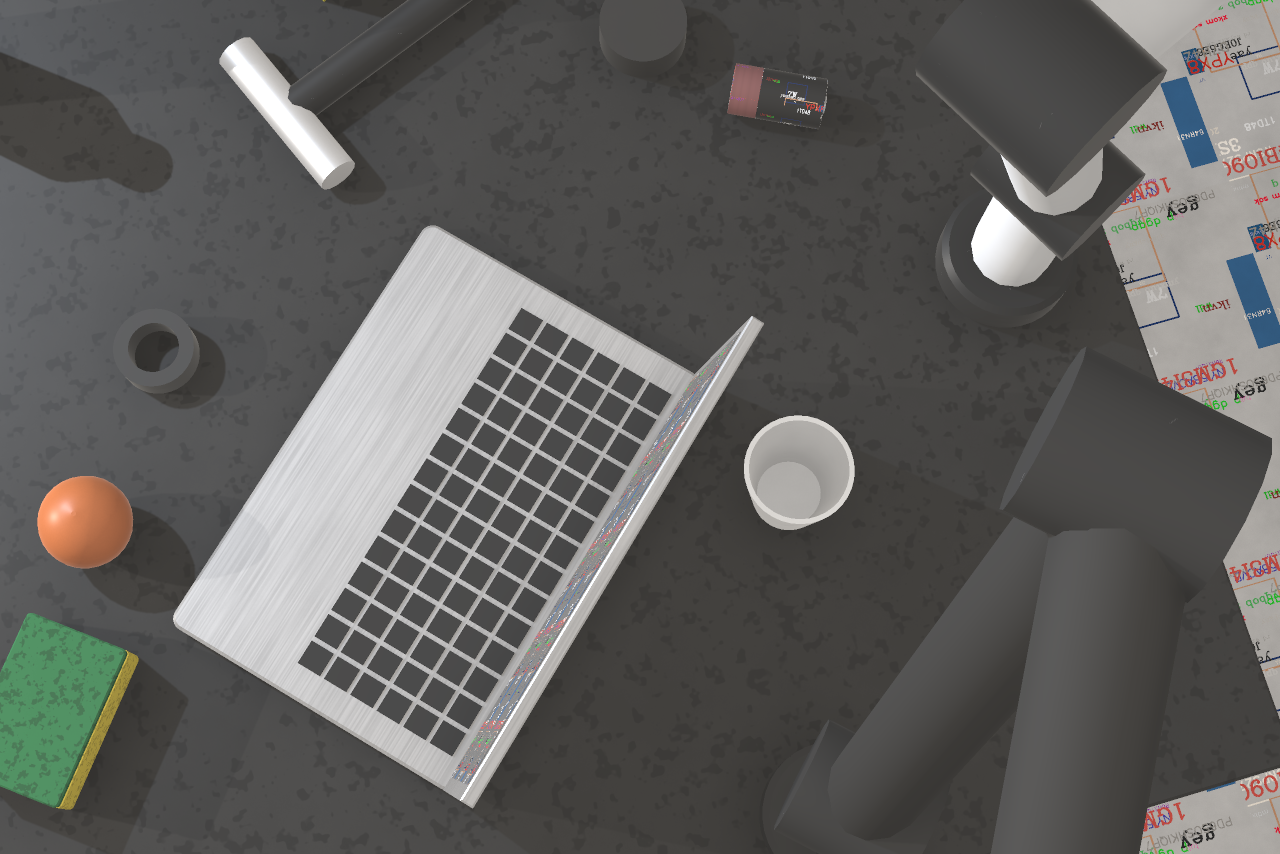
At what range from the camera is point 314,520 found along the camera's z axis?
1261 mm

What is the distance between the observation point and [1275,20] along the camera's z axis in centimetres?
230.4

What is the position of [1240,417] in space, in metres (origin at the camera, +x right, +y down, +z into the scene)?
(0.652, -0.010, 2.200)

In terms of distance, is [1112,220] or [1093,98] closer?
[1093,98]

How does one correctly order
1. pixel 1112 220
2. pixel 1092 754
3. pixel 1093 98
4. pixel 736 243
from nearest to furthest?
pixel 1092 754
pixel 1093 98
pixel 736 243
pixel 1112 220

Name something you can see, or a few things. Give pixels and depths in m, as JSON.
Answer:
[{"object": "cup", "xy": [798, 471], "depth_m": 1.280}]

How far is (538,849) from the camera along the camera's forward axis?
1.23 meters

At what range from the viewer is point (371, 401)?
50.32 inches

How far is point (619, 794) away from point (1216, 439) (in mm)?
625

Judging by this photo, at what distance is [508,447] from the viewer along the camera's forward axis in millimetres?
1272

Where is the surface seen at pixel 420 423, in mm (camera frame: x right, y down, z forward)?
(-138, -2, 1275)

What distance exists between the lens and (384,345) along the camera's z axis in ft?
4.22

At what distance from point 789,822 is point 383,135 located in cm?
54.2

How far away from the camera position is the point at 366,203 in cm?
132.0

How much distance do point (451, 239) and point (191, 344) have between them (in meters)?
0.18

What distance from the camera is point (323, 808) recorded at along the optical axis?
1.23 metres

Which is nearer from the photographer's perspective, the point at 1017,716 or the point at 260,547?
the point at 1017,716

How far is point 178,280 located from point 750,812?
19.56 inches
